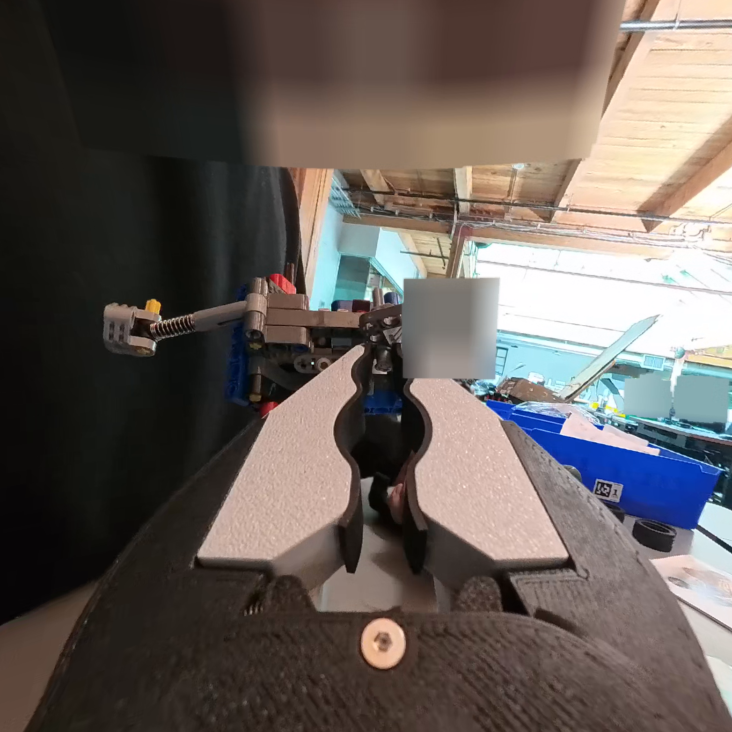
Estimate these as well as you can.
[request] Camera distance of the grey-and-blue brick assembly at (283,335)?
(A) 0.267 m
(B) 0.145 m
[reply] B
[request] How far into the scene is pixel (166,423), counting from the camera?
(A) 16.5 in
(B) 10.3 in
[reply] B
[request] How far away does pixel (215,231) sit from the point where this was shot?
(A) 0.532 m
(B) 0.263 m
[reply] B
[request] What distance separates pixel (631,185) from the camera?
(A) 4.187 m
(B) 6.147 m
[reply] A
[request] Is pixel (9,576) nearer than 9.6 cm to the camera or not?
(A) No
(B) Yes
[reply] A
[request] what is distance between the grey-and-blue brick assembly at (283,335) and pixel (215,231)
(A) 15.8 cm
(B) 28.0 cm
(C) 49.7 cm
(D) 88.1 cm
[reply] A
